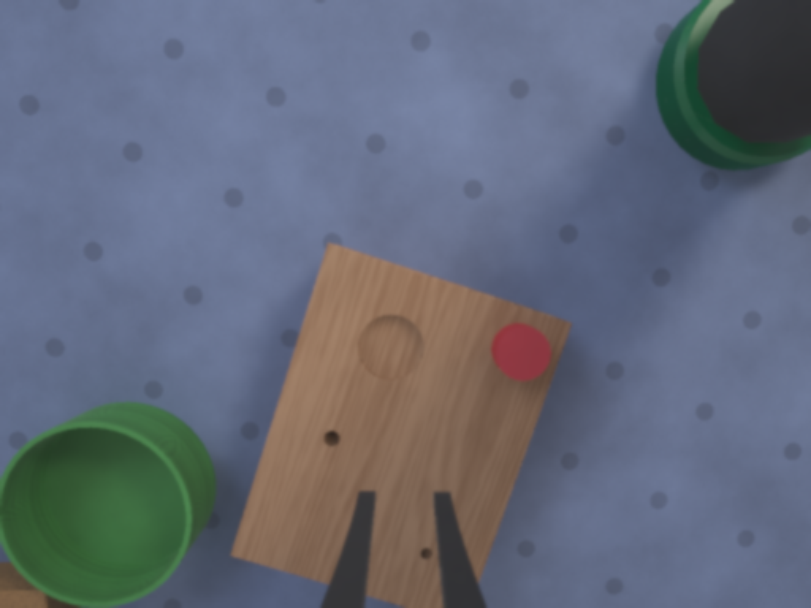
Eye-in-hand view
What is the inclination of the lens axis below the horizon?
approximately 85 deg
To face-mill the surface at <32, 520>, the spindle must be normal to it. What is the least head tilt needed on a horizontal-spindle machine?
approximately 0 deg
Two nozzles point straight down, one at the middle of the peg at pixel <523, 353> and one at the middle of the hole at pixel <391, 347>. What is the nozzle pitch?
approximately 57 mm
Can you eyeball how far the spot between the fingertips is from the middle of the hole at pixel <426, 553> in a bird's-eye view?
approximately 53 mm
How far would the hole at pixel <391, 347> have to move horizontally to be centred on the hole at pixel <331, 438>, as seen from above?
approximately 50 mm
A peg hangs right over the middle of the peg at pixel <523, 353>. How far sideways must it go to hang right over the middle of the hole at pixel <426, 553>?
approximately 105 mm
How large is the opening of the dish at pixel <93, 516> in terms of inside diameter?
approximately 88 mm
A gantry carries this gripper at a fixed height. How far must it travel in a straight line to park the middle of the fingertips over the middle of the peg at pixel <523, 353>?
approximately 68 mm
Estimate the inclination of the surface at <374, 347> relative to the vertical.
approximately 90 deg
